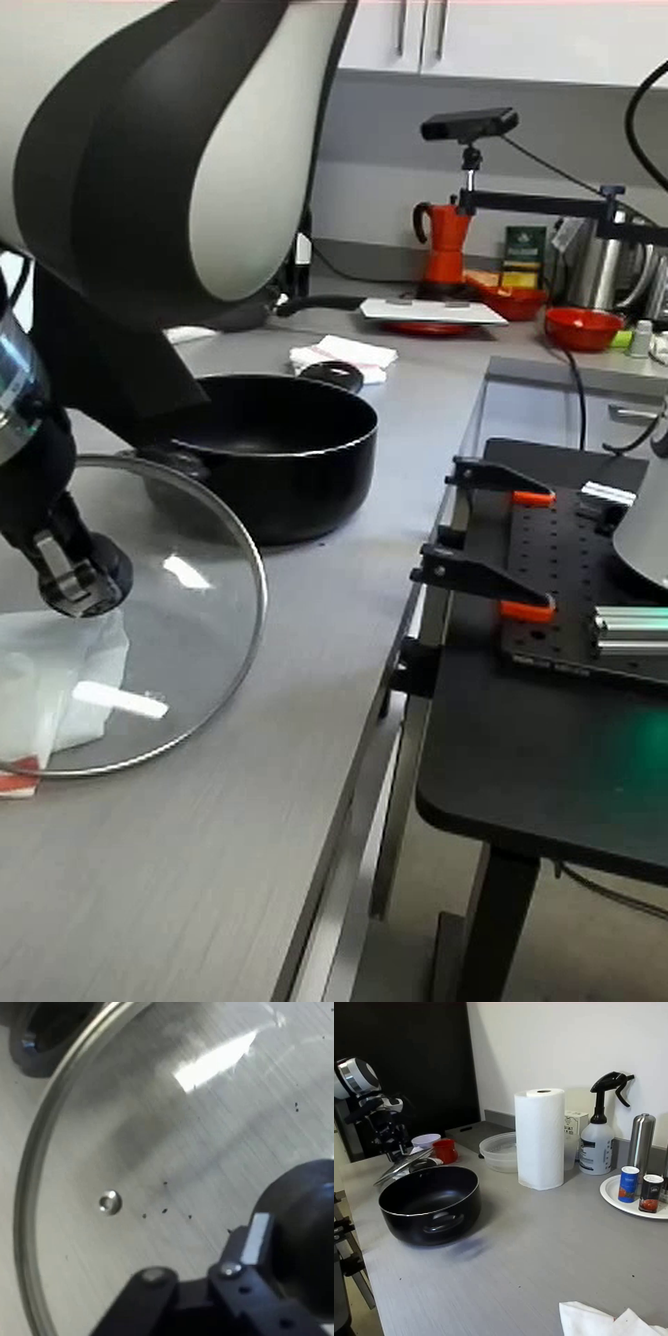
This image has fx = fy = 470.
Relative to the camera, the lid seen at (221,1142) sits at a depth of 0.302 m.
For the spot at (0,1104) versus the spot at (162,1304), closer to the camera is the spot at (162,1304).
In terms of distance to the camera, between the spot at (73,1068) and the spot at (206,1024) the larger belongs to the spot at (206,1024).
The distance from the camera to the spot at (80,1316) comes out to 0.346 m.
